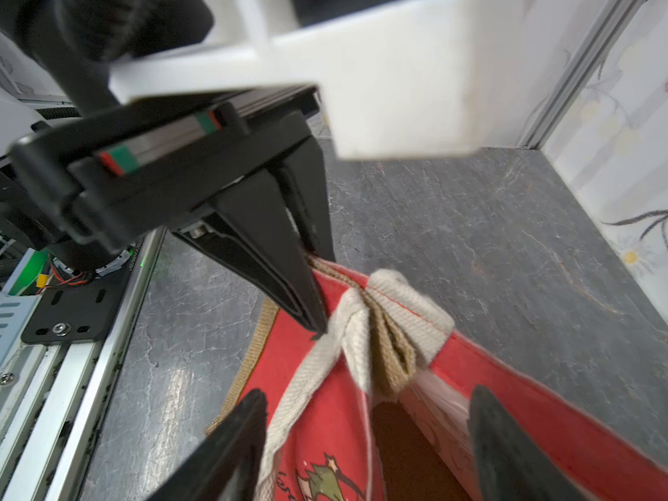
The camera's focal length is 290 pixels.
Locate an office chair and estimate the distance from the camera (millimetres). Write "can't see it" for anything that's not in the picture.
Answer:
can't see it
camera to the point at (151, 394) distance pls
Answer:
311 mm
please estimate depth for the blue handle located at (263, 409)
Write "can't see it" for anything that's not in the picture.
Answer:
can't see it
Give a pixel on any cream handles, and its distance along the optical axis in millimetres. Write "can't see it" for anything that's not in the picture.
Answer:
(394, 290), 114 mm
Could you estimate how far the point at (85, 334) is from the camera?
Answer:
329 mm
